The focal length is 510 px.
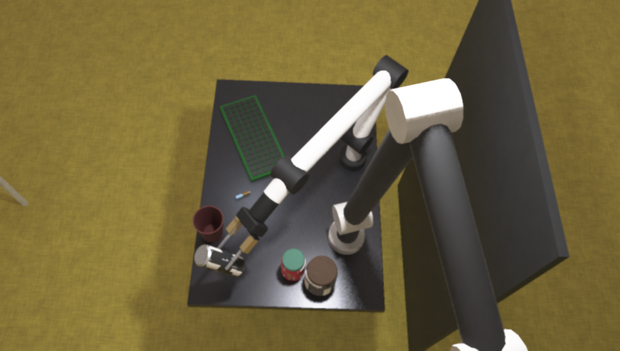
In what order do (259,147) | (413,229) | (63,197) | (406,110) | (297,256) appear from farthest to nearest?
(63,197), (413,229), (259,147), (297,256), (406,110)

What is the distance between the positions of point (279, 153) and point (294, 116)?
0.16 meters

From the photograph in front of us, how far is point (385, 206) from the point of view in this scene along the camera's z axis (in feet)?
7.94

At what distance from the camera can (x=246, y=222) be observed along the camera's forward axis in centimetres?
122.0

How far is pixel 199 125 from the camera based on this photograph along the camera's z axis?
2.59 meters

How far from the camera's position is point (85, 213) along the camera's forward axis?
233.7 centimetres

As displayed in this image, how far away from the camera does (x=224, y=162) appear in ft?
5.25

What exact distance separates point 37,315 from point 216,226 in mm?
1150

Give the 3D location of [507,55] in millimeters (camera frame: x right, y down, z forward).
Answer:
(476, -288, 1218)

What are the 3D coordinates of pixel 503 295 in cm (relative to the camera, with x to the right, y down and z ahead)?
(45.9, 28.3, 119.9)

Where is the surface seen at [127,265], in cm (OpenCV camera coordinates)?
(-80.5, 39.8, 223.2)

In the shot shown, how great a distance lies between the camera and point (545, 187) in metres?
1.02

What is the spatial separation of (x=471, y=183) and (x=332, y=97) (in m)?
0.56

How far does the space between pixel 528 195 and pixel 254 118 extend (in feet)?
2.96

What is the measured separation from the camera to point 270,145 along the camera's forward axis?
63.89 inches

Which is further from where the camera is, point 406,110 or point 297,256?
point 297,256

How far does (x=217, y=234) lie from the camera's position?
1.42m

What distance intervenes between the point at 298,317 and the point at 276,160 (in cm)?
86.6

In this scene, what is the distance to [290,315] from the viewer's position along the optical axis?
2162 millimetres

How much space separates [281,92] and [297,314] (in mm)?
980

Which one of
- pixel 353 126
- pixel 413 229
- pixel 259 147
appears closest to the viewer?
pixel 353 126

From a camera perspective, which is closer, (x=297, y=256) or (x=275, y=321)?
(x=297, y=256)
